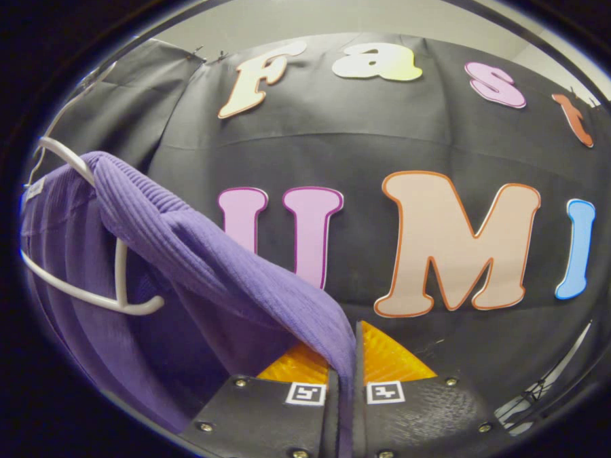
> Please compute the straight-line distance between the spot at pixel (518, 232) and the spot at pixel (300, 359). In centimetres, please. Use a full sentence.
The distance of the spot at pixel (518, 232) from the spot at pixel (300, 359) is about 44.9 cm.
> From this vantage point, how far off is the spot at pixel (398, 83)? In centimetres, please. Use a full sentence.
From where the picture was taken, the spot at pixel (398, 83) is about 37.3 cm away.
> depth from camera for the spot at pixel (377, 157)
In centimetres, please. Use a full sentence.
The distance between the camera and the spot at pixel (377, 157) comes out to 36.2 cm.
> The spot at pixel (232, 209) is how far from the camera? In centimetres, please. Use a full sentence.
Relative to the camera, the spot at pixel (232, 209) sits at a depth of 47.5 cm.
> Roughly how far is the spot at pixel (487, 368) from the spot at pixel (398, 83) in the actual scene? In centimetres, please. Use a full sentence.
From the spot at pixel (487, 368) to the spot at pixel (398, 83) it is 80.7 cm.
